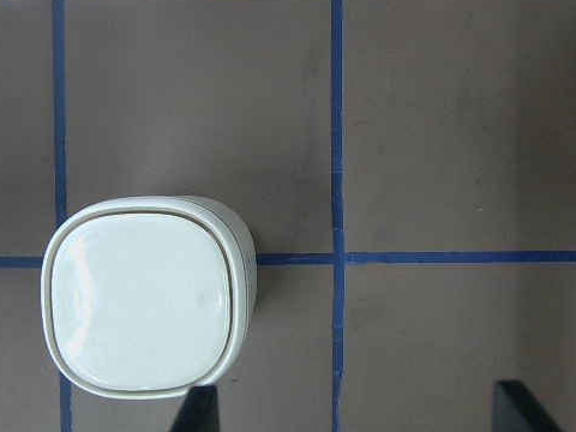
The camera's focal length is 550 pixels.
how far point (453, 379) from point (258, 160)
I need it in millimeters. roughly 262 mm
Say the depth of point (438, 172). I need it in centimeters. roughly 48.0 cm
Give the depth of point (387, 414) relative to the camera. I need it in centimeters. roughly 50.0 cm
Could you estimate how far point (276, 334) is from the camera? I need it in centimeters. roughly 49.9 cm
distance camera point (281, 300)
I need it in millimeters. roughly 496 mm
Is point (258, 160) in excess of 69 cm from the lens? no
